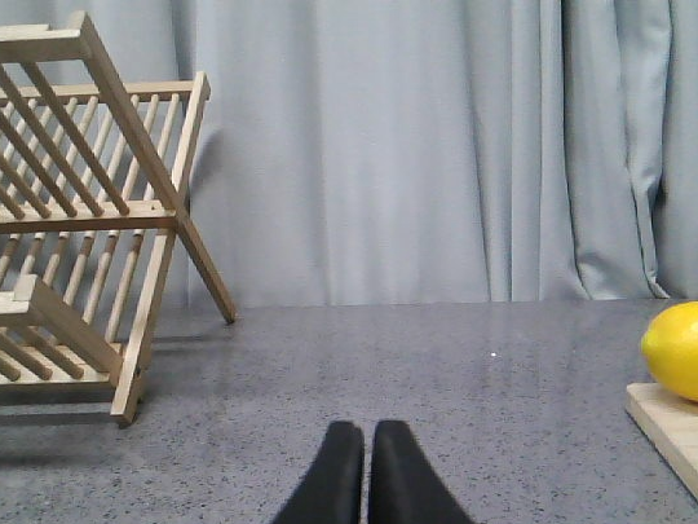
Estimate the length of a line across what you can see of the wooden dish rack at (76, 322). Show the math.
True size ≈ 23.8 cm
Opposite edges: (95, 29), (95, 387)
Size in the image = 387 - 29 = 358 px
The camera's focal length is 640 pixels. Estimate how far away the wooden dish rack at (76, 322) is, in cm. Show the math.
Distance from the camera = focal length * true size / size in the image = 640 * 23.8 / 358 = 42.5 cm
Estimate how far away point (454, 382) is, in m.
0.517
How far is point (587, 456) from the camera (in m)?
0.388
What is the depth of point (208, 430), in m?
0.448
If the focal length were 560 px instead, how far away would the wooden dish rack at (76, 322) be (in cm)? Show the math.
Distance from the camera = focal length * true size / size in the image = 560 * 23.8 / 358 = 37.2 cm
